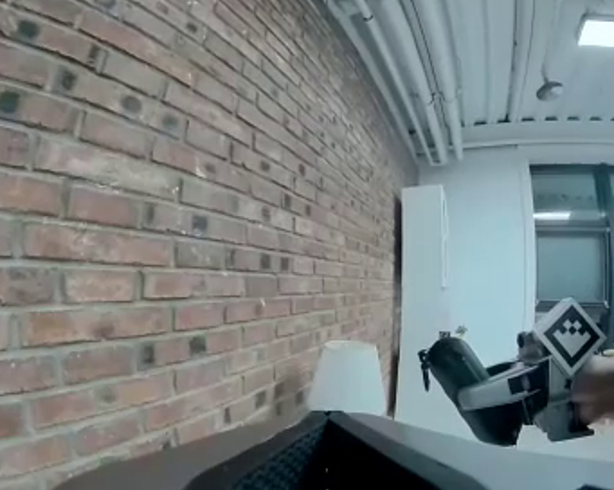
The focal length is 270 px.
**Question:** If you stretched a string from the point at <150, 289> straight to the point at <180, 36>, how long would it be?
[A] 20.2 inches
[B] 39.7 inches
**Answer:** A

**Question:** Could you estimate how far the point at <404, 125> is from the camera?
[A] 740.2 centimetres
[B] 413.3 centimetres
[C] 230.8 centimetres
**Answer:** C

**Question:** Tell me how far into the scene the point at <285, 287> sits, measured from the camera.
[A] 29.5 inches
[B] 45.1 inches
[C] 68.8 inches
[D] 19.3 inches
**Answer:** A

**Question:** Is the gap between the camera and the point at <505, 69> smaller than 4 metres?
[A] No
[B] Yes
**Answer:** B

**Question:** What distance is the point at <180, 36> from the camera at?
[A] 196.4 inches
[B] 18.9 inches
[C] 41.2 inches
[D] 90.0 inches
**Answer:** B

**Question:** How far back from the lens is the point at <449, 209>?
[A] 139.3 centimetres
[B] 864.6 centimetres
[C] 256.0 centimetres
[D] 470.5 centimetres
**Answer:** C

